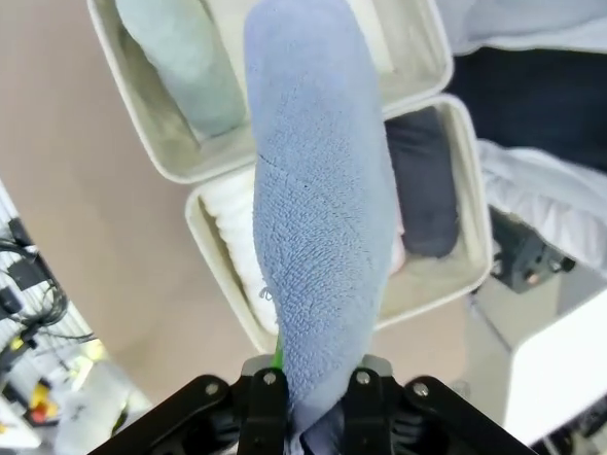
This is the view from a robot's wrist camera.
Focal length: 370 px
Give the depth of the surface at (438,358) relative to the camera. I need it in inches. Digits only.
25.5
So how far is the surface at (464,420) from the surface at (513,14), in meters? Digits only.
0.430
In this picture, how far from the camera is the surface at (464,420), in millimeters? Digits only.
82
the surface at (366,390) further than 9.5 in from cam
no
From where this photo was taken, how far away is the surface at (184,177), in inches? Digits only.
12.3
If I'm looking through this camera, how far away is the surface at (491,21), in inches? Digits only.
14.4
